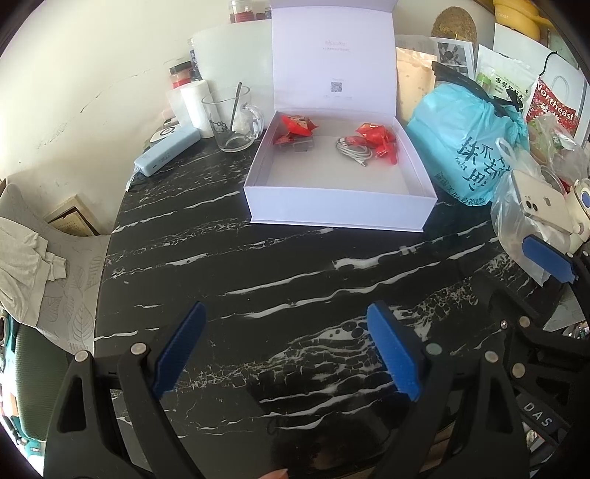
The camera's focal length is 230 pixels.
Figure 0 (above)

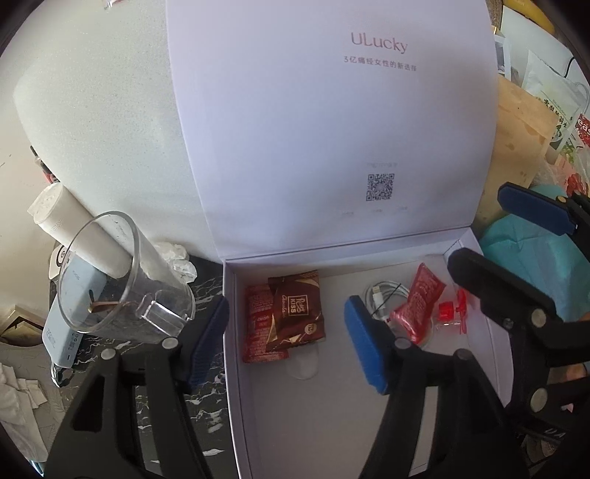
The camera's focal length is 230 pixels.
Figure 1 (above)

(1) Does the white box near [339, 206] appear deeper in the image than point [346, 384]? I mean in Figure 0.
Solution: Yes.
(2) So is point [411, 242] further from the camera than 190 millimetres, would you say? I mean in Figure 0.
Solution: Yes.
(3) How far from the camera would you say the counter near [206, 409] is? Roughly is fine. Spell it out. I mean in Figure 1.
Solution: One hundred forty-nine millimetres.
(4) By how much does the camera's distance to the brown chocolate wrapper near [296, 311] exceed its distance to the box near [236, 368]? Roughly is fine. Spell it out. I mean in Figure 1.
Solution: Twenty-three millimetres.
